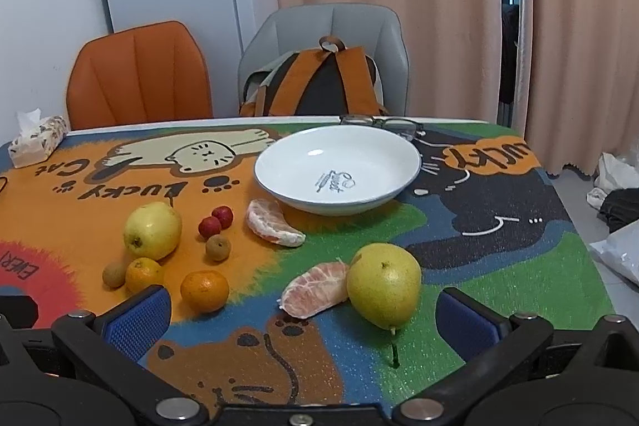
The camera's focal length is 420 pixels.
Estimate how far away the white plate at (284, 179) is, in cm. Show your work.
Physical size ~ 20.7 cm
Opposite edges: (254, 173), (422, 158)
Apparent size = sqrt((422 - 254)**2 + (173 - 158)**2) = 169 px
Depth = focal length * physical size / apparent size = 420 * 20.7 / 169 = 51.4 cm
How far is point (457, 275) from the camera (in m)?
0.37
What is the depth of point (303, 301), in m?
0.35
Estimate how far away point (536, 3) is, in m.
1.41
